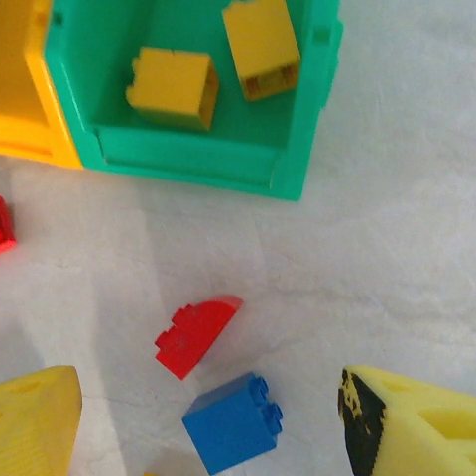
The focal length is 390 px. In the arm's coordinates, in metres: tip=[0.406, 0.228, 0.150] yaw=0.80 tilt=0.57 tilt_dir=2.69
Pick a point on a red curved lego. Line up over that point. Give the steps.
Red curved lego: pixel (195, 337)
Where the gripper would land: (254, 317)
Offset right in the image ≈ -0.028 m
Offset up in the image ≈ -0.006 m
Image right, in the arm's axes = (cos(yaw), sin(yaw)) = (cos(0.80), sin(0.80)) = (0.697, 0.717)
Image up, in the arm's axes = (-sin(yaw), cos(yaw)) = (-0.717, 0.697)
Move = offset right × image right + offset up × image up = -0.028 × (0.697, 0.717) + (-0.006) × (-0.717, 0.697) = (-0.015, -0.024) m
Target = tip + move = (0.406, 0.228) + (-0.015, -0.024) = (0.391, 0.204) m
Length of the move = √((-0.015)² + (-0.024)²) = 0.028 m
Lined up before moving (within 0.02 m)? 0.028 ≥ 0.02, so no
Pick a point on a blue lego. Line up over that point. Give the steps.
Blue lego: pixel (234, 421)
Where the gripper would land: (254, 317)
Offset right in the image ≈ -0.009 m
Offset up in the image ≈ -0.048 m
Image right, in the arm's axes = (cos(yaw), sin(yaw)) = (cos(0.80), sin(0.80)) = (0.697, 0.717)
Image up, in the arm's axes = (-sin(yaw), cos(yaw)) = (-0.717, 0.697)
Move = offset right × image right + offset up × image up = -0.009 × (0.697, 0.717) + (-0.048) × (-0.717, 0.697) = (0.028, -0.040) m
Target = tip + move = (0.406, 0.228) + (0.028, -0.040) = (0.434, 0.188) m
Length of the move = √(0.028² + (-0.040)²) = 0.049 m
Lined up before moving (within 0.02 m)? 0.049 ≥ 0.02, so no
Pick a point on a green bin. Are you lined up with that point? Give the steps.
Green bin: pixel (187, 164)
Where the gripper would land: (254, 317)
Offset right in the image ≈ -0.028 m
Offset up in the image ≈ 0.082 m
Image right, in the arm's axes = (cos(yaw), sin(yaw)) = (cos(0.80), sin(0.80)) = (0.697, 0.717)
Image up, in the arm's axes = (-sin(yaw), cos(yaw)) = (-0.717, 0.697)
Move = offset right × image right + offset up × image up = -0.028 × (0.697, 0.717) + 0.082 × (-0.717, 0.697) = (-0.078, 0.037) m
Target = tip + move = (0.406, 0.228) + (-0.078, 0.037) = (0.328, 0.265) m
Length of the move = √((-0.078)² + 0.037²) = 0.086 m
Lined up (within 0.02 m)? 0.086 ≥ 0.02, so no
